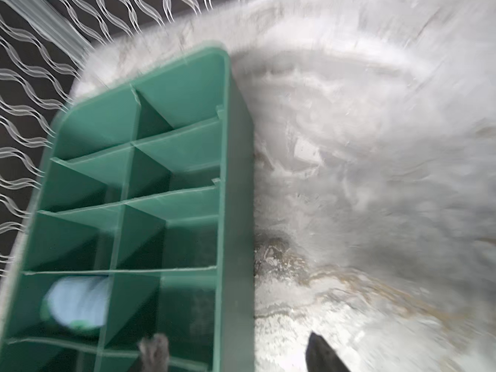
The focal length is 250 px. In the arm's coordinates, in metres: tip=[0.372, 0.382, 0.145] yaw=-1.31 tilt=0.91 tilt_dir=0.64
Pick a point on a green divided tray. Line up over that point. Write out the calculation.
Green divided tray: at (143, 215)
Where the gripper would land: (303, 328)
Offset right in the image ≈ -0.149 m
Offset up in the image ≈ 0.102 m
Image right, in the arm's axes = (cos(yaw), sin(yaw)) = (cos(-1.31), sin(-1.31)) = (0.258, -0.966)
Image up, in the arm's axes = (-sin(yaw), cos(yaw)) = (0.966, 0.258)
Move = offset right * image right + offset up * image up = -0.149 * (0.258, -0.966) + 0.102 * (0.966, 0.258) = (0.060, 0.170) m
Goal = tip + move = (0.372, 0.382) + (0.060, 0.170) = (0.432, 0.552) m
Distance to move = sqrt(0.060^2 + 0.170^2) = 0.180 m
Lined up before the move (within 0.02 m)? 0.180 >= 0.02, so no
